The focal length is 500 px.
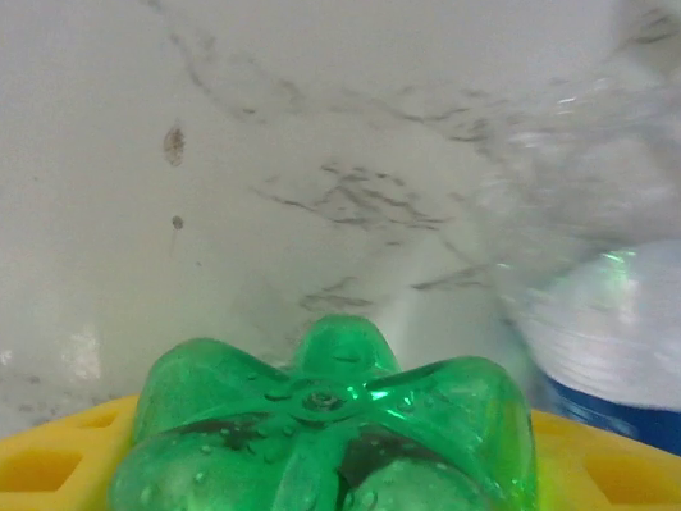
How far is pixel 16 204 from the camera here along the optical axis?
9.8 cm

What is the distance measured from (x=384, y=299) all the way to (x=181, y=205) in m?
0.052

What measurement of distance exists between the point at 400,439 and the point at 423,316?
0.218ft

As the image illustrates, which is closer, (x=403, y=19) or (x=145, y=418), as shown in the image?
(x=145, y=418)

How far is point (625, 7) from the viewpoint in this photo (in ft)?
0.392

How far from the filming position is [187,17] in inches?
3.88

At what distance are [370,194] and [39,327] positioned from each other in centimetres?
7.8

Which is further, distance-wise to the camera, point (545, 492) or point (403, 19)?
point (403, 19)

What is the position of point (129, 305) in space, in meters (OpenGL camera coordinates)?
(-0.046, -0.011, -0.107)

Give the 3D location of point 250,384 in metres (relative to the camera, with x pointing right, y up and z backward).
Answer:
(-0.013, -0.019, -0.071)

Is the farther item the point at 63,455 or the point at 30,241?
the point at 30,241

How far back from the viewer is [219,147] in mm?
105

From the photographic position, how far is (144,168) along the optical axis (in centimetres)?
10.2

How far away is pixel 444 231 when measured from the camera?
0.121 m

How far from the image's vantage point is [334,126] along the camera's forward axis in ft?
0.360

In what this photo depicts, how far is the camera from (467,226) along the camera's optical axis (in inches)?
4.80

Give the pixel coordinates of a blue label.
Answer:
[644,424]
